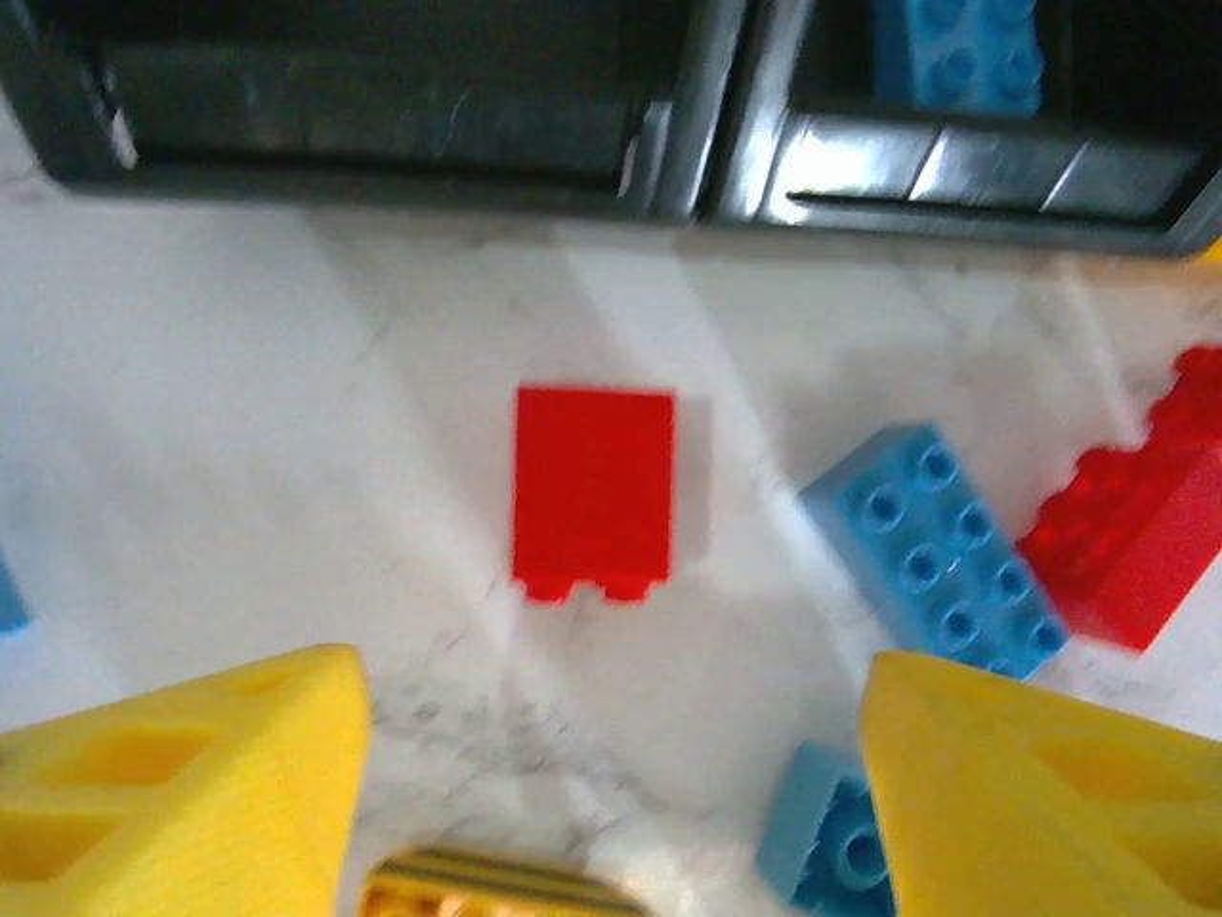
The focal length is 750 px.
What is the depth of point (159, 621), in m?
0.161
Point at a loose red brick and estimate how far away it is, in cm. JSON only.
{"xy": [594, 488], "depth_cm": 14.6}
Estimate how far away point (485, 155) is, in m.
0.147
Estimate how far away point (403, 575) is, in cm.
17.0
